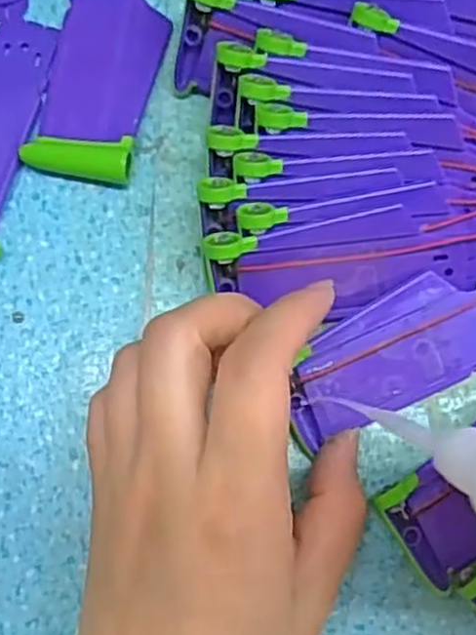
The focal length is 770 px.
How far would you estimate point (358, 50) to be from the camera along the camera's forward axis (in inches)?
9.88

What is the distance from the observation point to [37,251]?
0.876 feet

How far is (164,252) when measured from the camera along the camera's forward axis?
267 millimetres

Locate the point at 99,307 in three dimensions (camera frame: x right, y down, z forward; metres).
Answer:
(-0.046, -0.003, 0.263)

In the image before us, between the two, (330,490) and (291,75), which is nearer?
(330,490)

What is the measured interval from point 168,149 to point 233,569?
0.490 feet

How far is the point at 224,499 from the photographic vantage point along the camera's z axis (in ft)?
0.631

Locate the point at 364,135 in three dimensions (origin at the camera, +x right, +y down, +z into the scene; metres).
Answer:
(0.041, -0.059, 0.247)

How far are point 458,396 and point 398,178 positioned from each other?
76 millimetres

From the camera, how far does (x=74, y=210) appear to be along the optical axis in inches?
10.62

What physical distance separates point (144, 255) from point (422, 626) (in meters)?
0.153

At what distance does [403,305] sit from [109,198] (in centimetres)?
10.7

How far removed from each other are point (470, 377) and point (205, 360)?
100 mm

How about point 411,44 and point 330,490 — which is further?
point 411,44

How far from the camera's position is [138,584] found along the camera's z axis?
0.653 ft

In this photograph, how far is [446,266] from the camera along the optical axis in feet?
0.828

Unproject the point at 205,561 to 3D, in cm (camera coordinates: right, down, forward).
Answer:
(-0.8, 6.1, 19.1)

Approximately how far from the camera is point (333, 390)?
0.248m

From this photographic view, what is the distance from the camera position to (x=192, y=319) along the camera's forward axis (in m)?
0.213

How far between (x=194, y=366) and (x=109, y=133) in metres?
0.102
